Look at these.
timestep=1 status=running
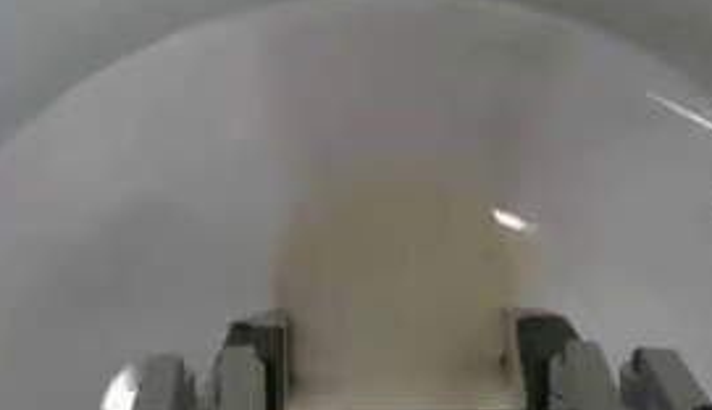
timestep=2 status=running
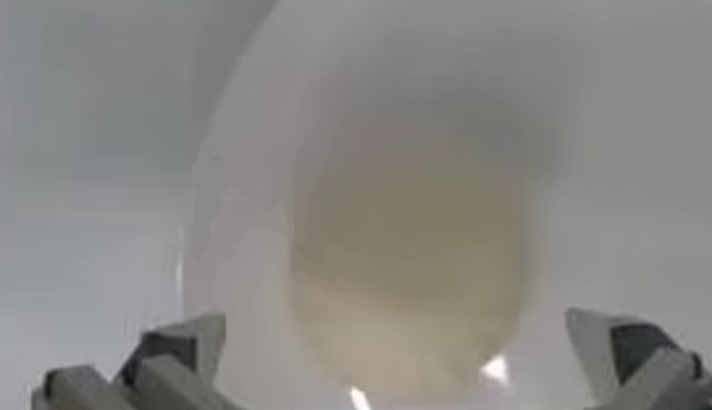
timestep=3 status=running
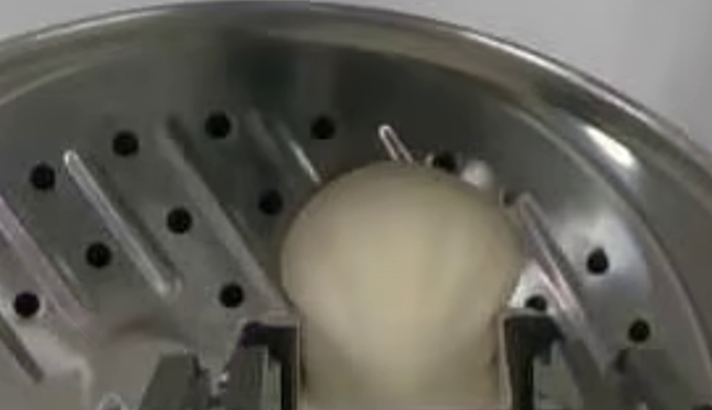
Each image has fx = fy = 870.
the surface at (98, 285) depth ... 0.23m
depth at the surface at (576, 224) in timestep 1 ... 0.25m
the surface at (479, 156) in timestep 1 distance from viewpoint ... 0.24m
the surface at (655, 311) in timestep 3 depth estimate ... 0.25m
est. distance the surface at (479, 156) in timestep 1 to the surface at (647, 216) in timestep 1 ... 0.05m
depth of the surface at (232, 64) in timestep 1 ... 0.23m
